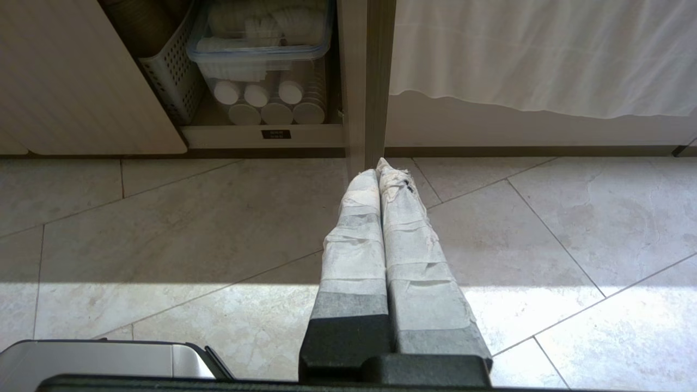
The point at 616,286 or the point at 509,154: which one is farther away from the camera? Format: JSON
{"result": "point at 509,154"}
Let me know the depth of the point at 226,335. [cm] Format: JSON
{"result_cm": 70.8}
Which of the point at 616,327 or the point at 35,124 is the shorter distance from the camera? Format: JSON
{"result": "point at 616,327"}
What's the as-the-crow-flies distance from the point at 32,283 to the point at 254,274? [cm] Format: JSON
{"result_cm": 50.4}
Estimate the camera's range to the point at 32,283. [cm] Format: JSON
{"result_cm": 78.2}
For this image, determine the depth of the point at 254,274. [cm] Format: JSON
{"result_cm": 78.1}
